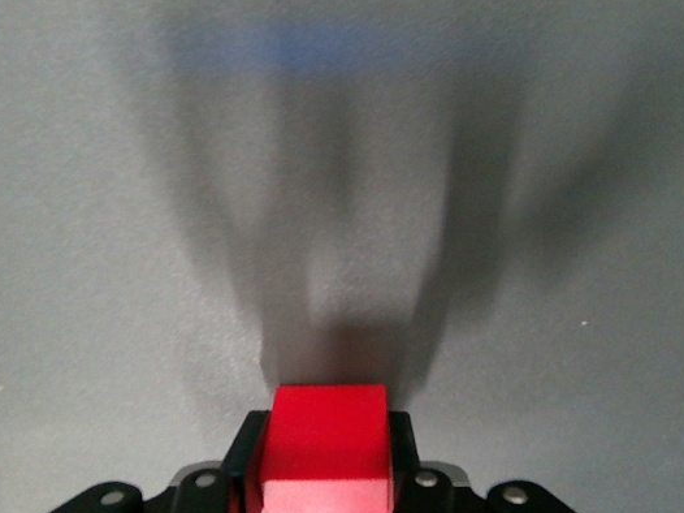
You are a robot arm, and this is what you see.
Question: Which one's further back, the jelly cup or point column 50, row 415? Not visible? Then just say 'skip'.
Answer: skip

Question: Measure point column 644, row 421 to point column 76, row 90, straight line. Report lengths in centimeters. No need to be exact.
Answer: 19 cm

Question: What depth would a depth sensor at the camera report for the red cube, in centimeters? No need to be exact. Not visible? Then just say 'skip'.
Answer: 13 cm

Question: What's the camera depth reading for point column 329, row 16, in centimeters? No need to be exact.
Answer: 11 cm

